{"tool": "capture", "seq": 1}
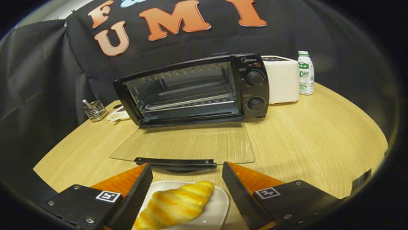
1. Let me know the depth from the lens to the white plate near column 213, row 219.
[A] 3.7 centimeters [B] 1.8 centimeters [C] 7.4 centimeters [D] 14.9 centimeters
D
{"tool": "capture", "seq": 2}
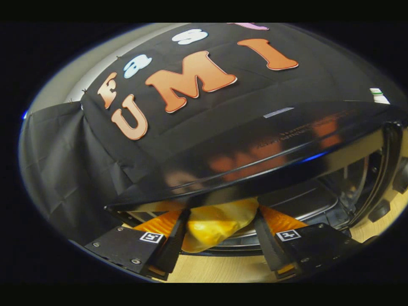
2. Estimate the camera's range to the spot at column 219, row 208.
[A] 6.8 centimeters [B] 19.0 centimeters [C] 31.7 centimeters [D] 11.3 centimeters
D
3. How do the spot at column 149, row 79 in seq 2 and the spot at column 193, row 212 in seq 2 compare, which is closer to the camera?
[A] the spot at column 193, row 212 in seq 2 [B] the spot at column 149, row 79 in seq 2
A
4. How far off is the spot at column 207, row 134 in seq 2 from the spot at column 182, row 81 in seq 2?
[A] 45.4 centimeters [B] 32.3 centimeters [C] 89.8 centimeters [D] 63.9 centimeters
B
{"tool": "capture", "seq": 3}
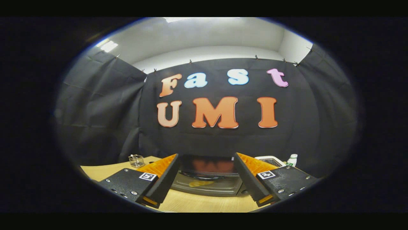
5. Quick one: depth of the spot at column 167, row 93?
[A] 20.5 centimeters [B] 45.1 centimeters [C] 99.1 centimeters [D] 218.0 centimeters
C
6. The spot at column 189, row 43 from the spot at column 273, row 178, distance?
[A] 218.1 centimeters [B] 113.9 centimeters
A
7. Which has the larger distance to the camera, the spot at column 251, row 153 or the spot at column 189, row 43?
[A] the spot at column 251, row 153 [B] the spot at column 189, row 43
B
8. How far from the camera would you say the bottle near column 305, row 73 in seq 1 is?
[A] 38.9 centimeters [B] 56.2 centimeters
A
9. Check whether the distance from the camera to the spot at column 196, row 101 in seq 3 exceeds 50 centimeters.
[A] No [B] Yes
B
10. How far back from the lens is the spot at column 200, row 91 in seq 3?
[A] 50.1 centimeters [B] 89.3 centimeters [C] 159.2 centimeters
B
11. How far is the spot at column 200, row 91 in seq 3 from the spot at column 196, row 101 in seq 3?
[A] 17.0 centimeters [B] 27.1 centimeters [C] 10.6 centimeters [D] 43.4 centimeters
C
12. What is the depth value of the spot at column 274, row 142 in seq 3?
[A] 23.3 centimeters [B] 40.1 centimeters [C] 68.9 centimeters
C
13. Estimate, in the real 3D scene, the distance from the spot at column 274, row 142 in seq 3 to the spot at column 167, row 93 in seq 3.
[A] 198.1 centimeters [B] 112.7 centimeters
B
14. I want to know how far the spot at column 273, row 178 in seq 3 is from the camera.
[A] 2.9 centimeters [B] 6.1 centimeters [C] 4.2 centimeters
B
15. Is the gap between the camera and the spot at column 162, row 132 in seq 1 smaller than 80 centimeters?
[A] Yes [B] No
A
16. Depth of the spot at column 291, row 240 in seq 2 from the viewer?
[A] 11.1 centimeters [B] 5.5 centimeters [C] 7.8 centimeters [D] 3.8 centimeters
B
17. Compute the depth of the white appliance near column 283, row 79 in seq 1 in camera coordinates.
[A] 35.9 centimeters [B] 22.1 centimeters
A
